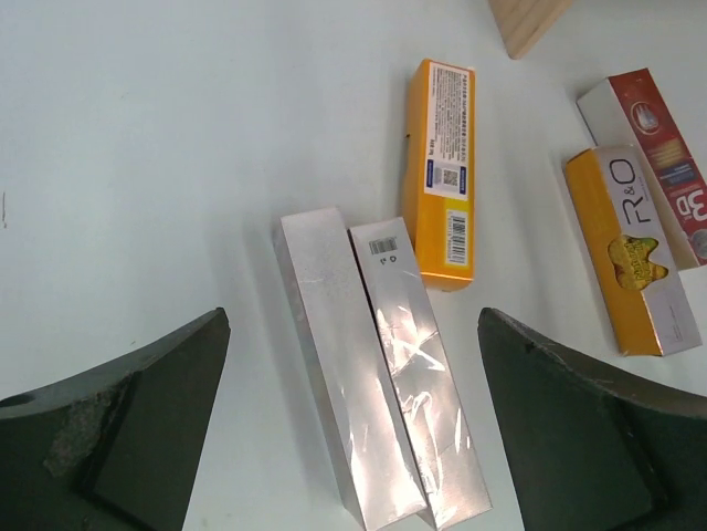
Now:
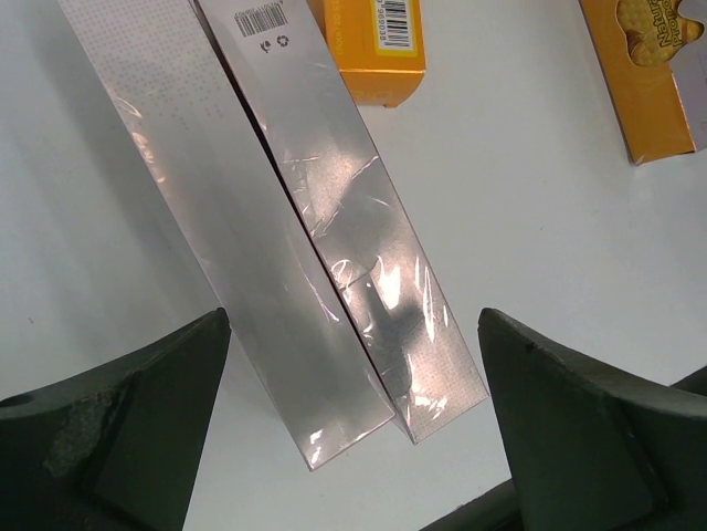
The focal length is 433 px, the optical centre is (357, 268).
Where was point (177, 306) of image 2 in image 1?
[288, 403]
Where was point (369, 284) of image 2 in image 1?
[421, 413]
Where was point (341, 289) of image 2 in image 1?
[404, 412]
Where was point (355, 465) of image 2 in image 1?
out of view
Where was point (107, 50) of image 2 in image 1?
[301, 255]
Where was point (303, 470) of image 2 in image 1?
out of view
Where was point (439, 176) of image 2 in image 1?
[474, 343]
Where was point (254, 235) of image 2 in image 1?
[359, 369]
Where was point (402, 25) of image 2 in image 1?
[462, 250]
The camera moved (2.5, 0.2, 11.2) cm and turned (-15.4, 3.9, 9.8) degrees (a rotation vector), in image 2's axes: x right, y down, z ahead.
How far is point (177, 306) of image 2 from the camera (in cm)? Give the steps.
Same point in image 1: (288, 403)
Lens distortion: small
Without the rotation = (288, 403) rotated by (15.4, -3.9, -9.8) degrees = (275, 296)
Parallax in x = 275 - 177 = 98 px
Pixels from centre = 275 - 357 = -82 px
Depth = (focal length * move right - pixels from centre * move ahead) / parallax = (433 * 2.5 - (-82) * 11.2) / 98 = (1082.5 - (-918.4)) / 98 = 2000.9 / 98 = 20.4 cm
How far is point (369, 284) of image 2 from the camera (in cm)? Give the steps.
Same point in image 1: (421, 413)
Lens distortion: small
Without the rotation = (421, 413) rotated by (15.4, -3.9, -9.8) degrees = (402, 282)
Parallax in x = 402 - 369 = 33 px
Pixels from centre = 402 - 357 = 45 px
Depth = (focal length * move right - pixels from centre * move ahead) / parallax = (433 * 2.5 - 45 * 11.2) / 33 = (1082.5 - 504) / 33 = 578.5 / 33 = 17.5 cm
